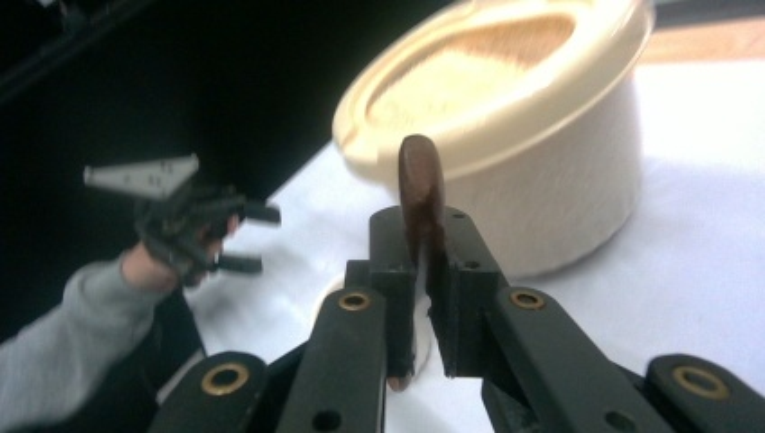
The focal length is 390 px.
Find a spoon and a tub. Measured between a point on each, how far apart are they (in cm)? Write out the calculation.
Spoon: pixel (419, 192), depth ≈ 8.3 cm
Tub: pixel (518, 127), depth ≈ 18.2 cm
Offset in the image plane ≈ 6.6 cm
Depth offset = 18.2 − 8.3 = 9.9 cm
Straight-line distance = √(offset in the image plane² + depth offset²) = √(6.6² + 9.9²) = 11.9 cm
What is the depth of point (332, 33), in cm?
130.9
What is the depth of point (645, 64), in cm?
41.4
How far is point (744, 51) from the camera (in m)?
0.356
